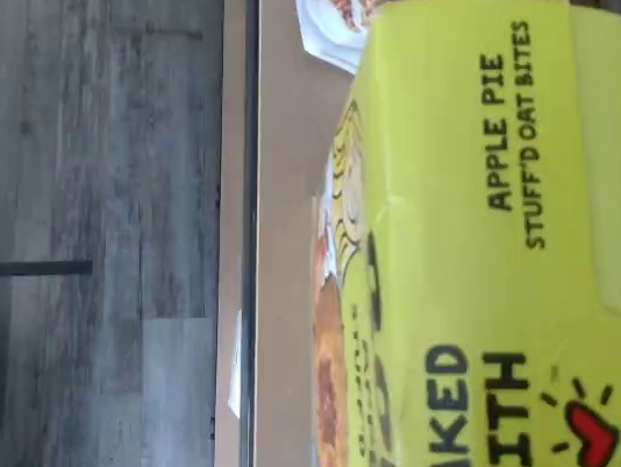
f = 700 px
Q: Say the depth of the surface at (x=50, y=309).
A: The camera is 94.8 cm from the surface at (x=50, y=309).
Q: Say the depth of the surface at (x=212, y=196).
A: The camera is 101.4 cm from the surface at (x=212, y=196).
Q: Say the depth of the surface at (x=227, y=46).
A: The camera is 98.8 cm from the surface at (x=227, y=46).
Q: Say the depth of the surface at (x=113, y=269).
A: The camera is 97.1 cm from the surface at (x=113, y=269).
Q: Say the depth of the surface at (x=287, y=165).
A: The camera is 27.7 cm from the surface at (x=287, y=165).
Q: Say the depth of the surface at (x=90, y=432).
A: The camera is 92.6 cm from the surface at (x=90, y=432).
